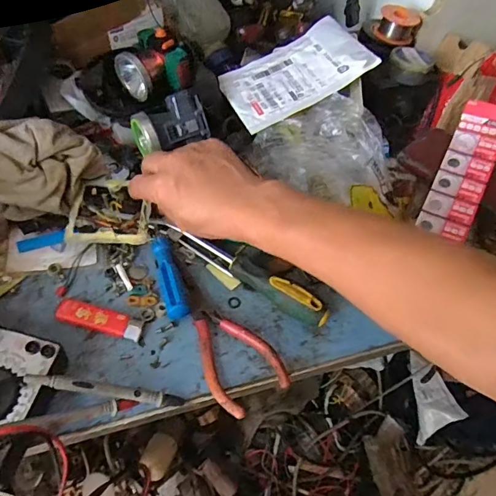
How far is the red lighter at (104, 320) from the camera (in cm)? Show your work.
Edge pixels: (56, 307), (142, 332)
True span ~ 8.5 cm
Span in the image = sqrt((142 - 56)**2 + (332 - 307)**2) = 90 px
Focal length ~ 440 px
Distance from the camera = focal length * true span / span in the image = 440 * 8.5 / 90 = 41.6 cm
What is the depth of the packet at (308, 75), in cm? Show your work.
Edge pixels: (232, 108), (357, 38)
True span ~ 16.7 cm
Span in the image = sqrt((357 - 232)**2 + (108 - 38)**2) = 143 px
Distance from the camera = focal length * true span / span in the image = 440 * 16.7 / 143 = 51.4 cm
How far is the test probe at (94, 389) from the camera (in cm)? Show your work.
Edge pixels: (24, 376), (183, 403)
True span ~ 13.4 cm
Span in the image = sqrt((183 - 24)**2 + (403 - 376)**2) = 161 px
Distance from the camera = focal length * true span / span in the image = 440 * 13.4 / 161 = 36.6 cm
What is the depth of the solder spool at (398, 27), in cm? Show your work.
Edge pixels: (380, 11), (422, 24)
True span ~ 6.0 cm
Span in the image = sqrt((422 - 380)**2 + (24 - 11)**2) = 44 px
Distance from the camera = focal length * true span / span in the image = 440 * 6.0 / 44 = 60.0 cm
